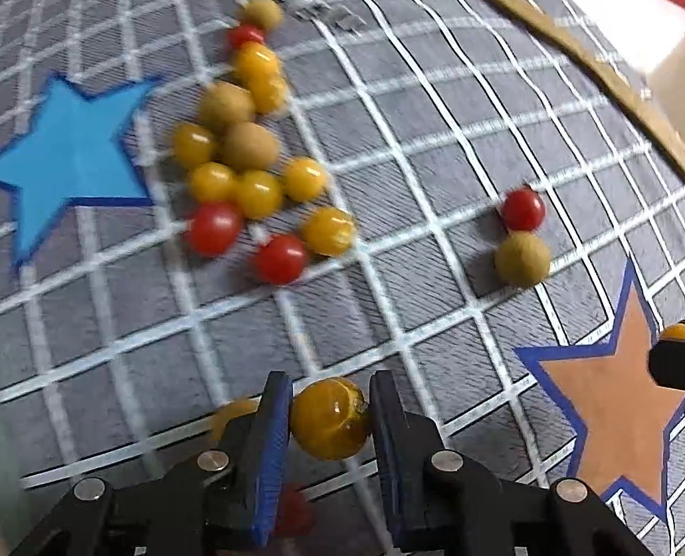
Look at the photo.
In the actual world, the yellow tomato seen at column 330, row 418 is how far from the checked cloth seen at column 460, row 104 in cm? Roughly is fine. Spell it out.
nineteen centimetres
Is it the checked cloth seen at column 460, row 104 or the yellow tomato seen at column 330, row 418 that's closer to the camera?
the yellow tomato
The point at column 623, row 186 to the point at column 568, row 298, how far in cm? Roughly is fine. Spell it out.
ten centimetres
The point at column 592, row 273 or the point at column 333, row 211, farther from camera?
the point at column 592, row 273
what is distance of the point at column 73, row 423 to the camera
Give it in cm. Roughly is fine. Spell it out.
fifteen centimetres
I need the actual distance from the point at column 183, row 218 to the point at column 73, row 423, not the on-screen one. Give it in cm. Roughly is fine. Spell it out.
eleven centimetres
